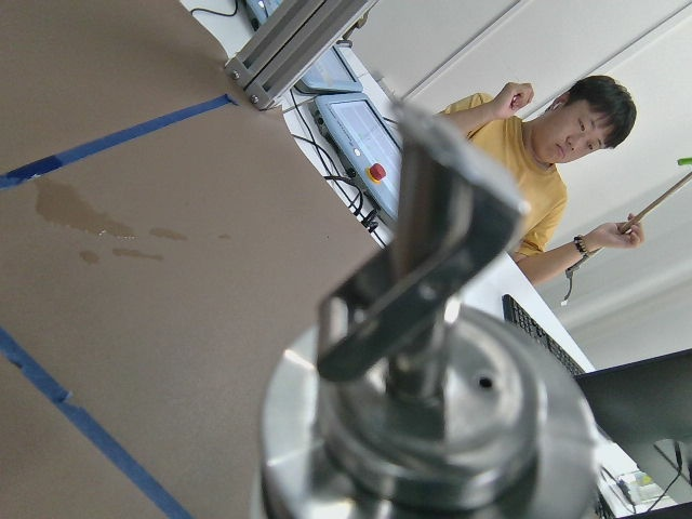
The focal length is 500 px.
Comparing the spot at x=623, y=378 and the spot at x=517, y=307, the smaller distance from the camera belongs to the spot at x=623, y=378.
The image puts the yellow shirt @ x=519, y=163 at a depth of 1414 mm.
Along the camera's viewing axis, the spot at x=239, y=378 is 381 mm out.
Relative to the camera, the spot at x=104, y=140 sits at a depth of 397 mm.
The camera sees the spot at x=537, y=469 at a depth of 137 mm.
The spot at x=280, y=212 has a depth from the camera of 519 mm.
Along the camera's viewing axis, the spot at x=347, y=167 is 865 mm out.
